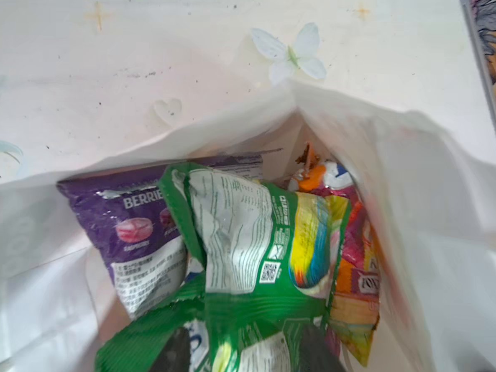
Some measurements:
[request] A bar sliding in from the left side of the image would reach which one last, the green packet at (246,237) or the purple packet at (134,224)? Return JSON.
[reply] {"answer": "the green packet"}
[request] Scanning the photo from the right edge inward, does the green packet at (246,237) show up earlier than the purple packet at (134,224)? Return JSON.
[reply] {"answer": "yes"}
